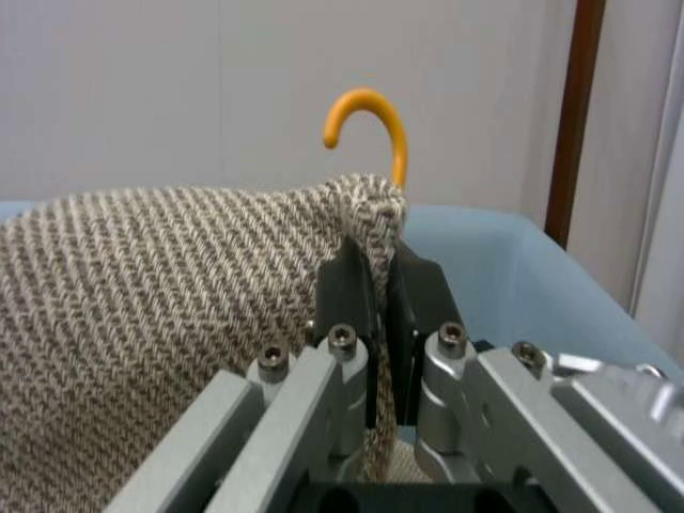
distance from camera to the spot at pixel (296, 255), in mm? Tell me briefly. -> Roughly 146 mm.
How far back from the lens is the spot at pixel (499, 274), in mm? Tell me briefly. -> 697 mm or so.
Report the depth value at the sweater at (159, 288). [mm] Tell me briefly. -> Somewhere near 144 mm.
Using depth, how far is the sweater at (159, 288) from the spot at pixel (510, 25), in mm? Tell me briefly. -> About 727 mm, straight-line.
